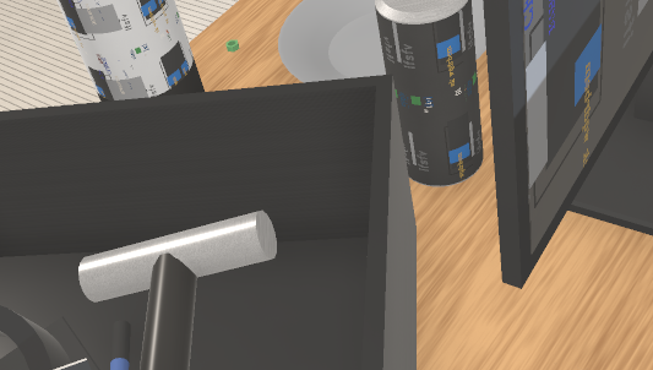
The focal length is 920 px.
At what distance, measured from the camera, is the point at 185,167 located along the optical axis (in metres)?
0.531

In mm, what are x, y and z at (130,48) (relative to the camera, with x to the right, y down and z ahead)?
(-132, -92, 609)

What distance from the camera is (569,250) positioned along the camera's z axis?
534mm

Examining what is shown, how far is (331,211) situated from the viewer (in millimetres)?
548

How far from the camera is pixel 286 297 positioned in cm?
54.0

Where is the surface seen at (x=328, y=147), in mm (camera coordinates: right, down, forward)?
(1, -21, 511)

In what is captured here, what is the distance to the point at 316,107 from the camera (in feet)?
1.611

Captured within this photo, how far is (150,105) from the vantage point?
499 millimetres

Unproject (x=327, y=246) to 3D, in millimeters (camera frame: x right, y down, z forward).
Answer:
(1, 38, 562)

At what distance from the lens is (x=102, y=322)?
0.549 metres

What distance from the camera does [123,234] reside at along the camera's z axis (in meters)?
0.578

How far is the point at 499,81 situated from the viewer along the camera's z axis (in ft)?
0.952

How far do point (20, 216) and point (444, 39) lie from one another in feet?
0.939
